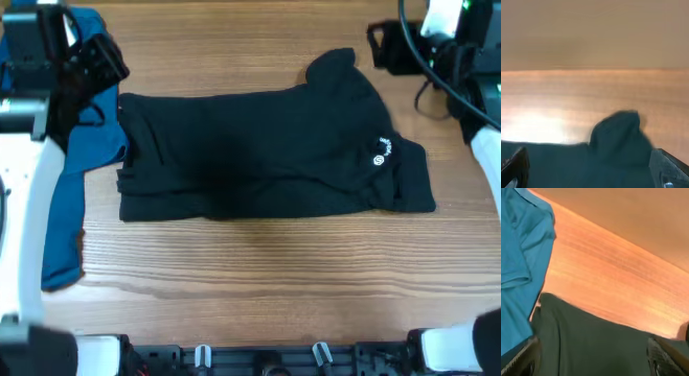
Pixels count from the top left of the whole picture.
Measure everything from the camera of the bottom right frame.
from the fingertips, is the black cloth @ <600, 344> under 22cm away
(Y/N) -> N
